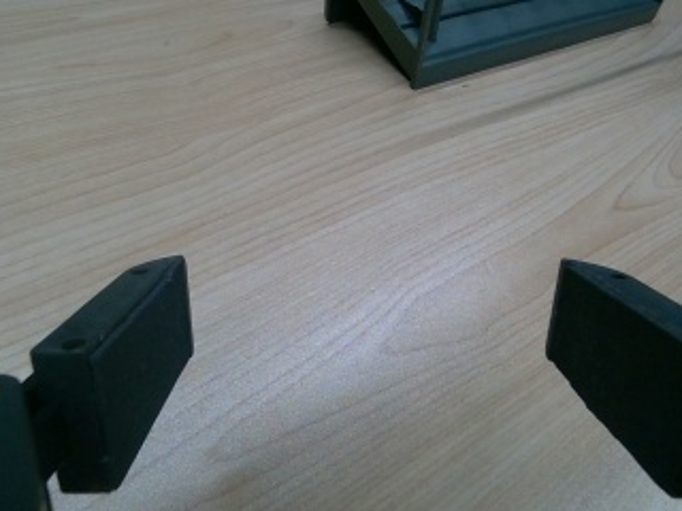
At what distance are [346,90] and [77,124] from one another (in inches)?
5.25

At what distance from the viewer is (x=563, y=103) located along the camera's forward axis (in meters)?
0.258

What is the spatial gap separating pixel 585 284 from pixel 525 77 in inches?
8.83

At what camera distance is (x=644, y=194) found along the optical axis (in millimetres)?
211

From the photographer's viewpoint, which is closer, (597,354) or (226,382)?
(597,354)

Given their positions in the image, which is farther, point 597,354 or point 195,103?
point 195,103

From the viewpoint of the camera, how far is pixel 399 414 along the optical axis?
0.446 feet

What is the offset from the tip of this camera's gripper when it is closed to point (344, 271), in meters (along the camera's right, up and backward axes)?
(-0.005, 0.002, -0.054)

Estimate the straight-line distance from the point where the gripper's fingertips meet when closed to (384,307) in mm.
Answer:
48

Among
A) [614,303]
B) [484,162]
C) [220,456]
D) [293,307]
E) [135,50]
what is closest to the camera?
[614,303]

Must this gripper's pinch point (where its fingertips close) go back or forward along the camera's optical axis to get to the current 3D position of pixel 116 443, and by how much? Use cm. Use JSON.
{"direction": "back", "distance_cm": 4.5}

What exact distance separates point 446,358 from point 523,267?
0.174ft

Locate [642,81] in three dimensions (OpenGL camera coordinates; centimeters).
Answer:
(18.2, 10.5, -28.3)

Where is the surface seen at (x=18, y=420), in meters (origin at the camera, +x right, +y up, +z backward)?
(-0.039, -0.020, -0.054)

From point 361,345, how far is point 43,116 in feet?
0.610

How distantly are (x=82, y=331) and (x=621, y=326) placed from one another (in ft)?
0.285

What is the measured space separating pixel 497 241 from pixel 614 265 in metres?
0.045

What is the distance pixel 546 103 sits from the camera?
0.256 meters

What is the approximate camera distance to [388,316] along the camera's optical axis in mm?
157

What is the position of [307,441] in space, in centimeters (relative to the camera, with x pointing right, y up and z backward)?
(-0.9, -5.2, -12.9)

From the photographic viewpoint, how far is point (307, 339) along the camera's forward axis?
149 mm

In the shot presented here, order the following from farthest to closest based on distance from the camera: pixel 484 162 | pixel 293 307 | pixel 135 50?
pixel 135 50, pixel 484 162, pixel 293 307

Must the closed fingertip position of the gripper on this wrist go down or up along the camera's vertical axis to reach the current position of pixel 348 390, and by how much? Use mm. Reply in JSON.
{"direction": "down", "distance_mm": 33}

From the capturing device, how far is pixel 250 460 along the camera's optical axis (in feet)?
0.407

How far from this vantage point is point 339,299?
160mm

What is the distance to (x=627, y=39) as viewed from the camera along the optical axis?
1.059ft
